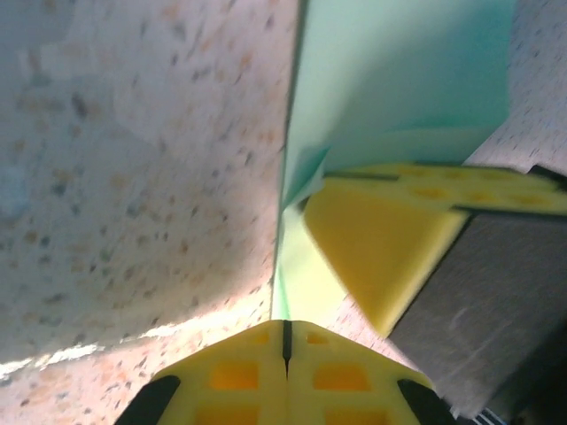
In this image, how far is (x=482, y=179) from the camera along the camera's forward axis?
0.098m

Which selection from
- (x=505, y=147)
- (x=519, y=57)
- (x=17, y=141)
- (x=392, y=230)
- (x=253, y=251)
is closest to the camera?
(x=17, y=141)

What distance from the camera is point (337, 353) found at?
0.233 feet

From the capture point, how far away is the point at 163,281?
0.274 feet

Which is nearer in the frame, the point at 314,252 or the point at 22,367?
the point at 22,367

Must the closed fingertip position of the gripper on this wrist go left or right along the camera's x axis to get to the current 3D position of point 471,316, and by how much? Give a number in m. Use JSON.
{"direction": "right", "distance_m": 0.041}

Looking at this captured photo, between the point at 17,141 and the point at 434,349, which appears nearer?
the point at 17,141

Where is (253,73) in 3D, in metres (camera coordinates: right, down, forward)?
(-0.006, -0.029, 0.072)

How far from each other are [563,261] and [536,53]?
0.125 metres

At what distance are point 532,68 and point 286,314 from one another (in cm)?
15.4

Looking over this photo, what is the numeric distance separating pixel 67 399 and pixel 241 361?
4.8 cm

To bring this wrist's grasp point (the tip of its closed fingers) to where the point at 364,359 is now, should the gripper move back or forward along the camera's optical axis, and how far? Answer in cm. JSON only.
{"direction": "back", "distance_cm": 2.4}

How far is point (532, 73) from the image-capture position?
157mm

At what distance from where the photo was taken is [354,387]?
0.231 feet

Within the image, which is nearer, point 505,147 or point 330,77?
point 330,77

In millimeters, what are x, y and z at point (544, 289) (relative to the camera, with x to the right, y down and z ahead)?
(55, 16, 72)

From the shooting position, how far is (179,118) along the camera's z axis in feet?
0.220

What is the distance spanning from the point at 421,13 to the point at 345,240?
6.6 cm

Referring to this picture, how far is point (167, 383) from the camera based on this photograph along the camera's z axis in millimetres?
61

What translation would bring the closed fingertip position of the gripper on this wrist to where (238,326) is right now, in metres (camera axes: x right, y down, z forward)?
(-0.016, 0.002, 0.017)

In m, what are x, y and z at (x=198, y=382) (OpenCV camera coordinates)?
(-0.015, 0.031, 0.061)

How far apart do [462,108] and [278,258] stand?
0.092 m

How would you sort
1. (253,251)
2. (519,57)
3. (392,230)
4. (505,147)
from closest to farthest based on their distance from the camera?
1. (392,230)
2. (253,251)
3. (519,57)
4. (505,147)

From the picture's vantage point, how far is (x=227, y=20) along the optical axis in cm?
6.4

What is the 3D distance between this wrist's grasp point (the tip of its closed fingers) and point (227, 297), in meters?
0.021

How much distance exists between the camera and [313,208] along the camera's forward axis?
0.096 metres
